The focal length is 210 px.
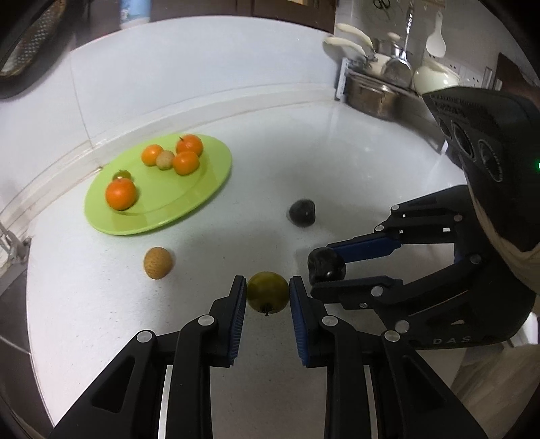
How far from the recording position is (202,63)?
296 mm

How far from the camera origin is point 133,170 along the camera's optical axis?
263mm

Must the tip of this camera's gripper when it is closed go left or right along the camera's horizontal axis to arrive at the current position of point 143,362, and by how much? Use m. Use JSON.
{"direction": "left", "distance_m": 0.042}

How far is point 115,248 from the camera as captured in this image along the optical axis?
0.181 m

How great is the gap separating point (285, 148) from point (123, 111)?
0.308m

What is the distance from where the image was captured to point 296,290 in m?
0.106

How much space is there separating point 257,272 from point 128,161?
0.910 ft

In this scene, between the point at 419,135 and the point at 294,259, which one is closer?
the point at 294,259

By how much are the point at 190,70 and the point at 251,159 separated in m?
0.240

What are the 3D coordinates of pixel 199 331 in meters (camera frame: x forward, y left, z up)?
(0.070, 0.026, -0.039)

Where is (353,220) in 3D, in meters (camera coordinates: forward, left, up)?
(0.221, -0.098, 0.010)

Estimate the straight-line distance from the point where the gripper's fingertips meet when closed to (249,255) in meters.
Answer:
0.059

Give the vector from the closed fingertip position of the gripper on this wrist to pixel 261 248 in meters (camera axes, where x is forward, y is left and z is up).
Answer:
(0.062, 0.005, 0.017)

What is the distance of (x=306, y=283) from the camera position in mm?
171

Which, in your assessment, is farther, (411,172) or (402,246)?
(411,172)

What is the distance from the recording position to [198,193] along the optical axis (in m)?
0.218

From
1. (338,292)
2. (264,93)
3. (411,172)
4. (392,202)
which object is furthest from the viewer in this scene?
(264,93)

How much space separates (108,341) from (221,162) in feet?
0.787

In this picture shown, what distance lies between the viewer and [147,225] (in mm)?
181

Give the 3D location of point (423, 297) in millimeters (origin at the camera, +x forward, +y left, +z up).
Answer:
(77, -77, -34)

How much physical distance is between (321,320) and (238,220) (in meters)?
0.152

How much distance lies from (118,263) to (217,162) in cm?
17.4

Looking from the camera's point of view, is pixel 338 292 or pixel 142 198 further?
pixel 142 198

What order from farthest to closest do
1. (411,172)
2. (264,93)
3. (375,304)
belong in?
1. (264,93)
2. (411,172)
3. (375,304)

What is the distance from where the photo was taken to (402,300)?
83mm

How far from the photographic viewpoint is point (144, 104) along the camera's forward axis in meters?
0.282

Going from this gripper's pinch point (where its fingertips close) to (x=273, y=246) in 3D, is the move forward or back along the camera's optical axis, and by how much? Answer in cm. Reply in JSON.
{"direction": "forward", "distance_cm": 6.4}
